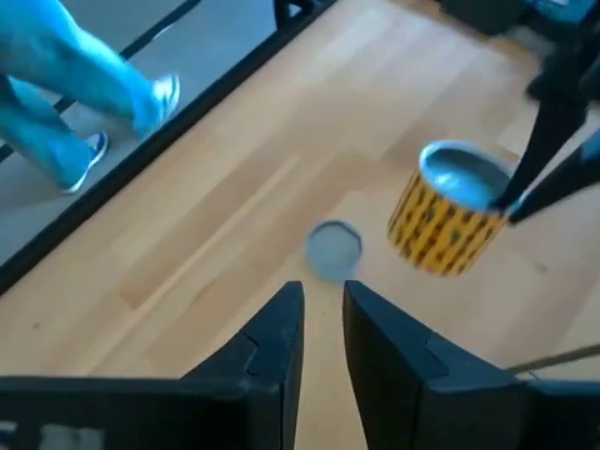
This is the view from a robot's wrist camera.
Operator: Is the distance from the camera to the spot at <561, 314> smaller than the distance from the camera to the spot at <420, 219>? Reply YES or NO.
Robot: NO.
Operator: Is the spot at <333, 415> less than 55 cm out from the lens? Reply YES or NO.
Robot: YES.
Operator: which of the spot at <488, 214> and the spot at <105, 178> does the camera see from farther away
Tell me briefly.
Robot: Looks like the spot at <105, 178>.
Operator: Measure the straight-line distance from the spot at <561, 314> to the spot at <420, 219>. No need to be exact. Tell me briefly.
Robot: Roughly 31 cm in a straight line.
